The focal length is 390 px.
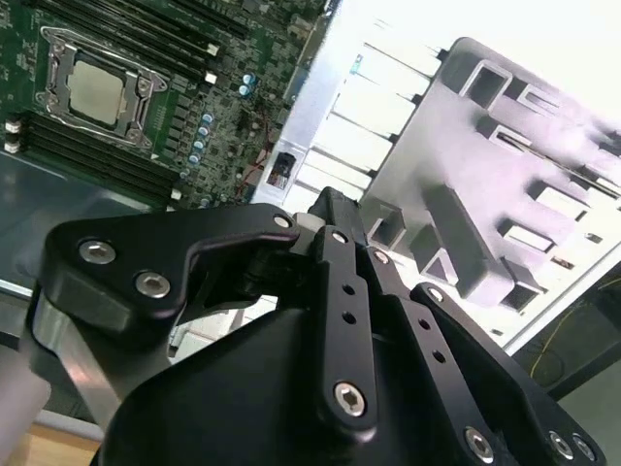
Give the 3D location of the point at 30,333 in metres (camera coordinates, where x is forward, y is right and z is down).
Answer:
(0.081, -0.059, 0.022)

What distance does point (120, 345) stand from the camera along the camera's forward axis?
7.1cm

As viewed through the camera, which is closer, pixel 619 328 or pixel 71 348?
pixel 71 348

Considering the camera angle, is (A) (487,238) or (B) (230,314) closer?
(B) (230,314)

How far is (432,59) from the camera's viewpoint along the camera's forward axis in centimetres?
32.0

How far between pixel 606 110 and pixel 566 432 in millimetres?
356

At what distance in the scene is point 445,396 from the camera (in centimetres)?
7.3

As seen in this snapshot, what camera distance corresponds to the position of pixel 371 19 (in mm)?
158

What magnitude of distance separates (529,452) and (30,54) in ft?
1.331

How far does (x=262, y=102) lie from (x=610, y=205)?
361mm

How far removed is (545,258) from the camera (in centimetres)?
41.4

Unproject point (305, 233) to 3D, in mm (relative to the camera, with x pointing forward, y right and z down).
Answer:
(127, -1, 1)

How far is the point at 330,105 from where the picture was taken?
0.583 ft

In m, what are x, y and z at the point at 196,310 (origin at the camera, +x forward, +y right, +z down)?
(0.100, -0.029, 0.021)

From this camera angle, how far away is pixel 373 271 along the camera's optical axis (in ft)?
0.391

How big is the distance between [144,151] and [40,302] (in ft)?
1.008

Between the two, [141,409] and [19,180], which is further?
[19,180]

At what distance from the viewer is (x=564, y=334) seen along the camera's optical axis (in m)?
1.600

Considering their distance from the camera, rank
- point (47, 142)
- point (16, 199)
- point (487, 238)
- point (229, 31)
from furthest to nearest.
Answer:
point (487, 238) → point (47, 142) → point (16, 199) → point (229, 31)

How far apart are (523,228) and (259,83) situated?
0.957ft

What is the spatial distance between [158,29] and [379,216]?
9.42 inches

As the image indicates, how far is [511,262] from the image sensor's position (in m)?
0.413

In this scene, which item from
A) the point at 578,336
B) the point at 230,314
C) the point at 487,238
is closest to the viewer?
the point at 230,314
